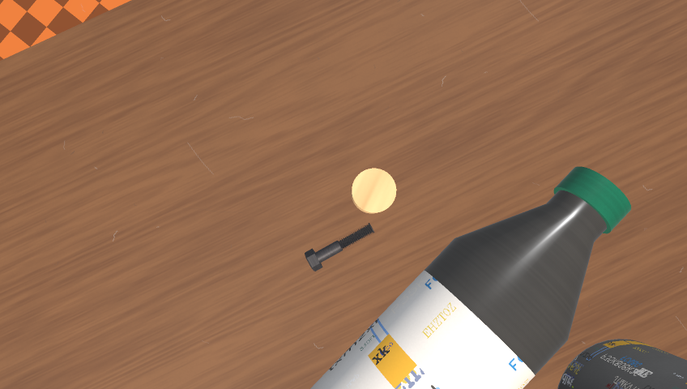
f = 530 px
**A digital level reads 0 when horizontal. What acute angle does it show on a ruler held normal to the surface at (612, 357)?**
0°

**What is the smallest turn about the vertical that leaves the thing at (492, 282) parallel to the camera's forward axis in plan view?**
45°

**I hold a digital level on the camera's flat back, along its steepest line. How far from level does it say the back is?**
3°

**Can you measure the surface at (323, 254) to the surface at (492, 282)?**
0.087 m

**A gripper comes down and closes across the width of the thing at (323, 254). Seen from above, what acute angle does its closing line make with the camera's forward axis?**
29°

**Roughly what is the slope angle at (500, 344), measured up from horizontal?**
7°

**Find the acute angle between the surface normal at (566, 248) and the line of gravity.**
25°

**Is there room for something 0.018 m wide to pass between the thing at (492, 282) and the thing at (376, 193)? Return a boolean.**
True

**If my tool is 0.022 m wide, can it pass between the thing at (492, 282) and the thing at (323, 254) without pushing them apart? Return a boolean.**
True

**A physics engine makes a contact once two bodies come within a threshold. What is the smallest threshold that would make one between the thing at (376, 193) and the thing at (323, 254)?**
0.005 m

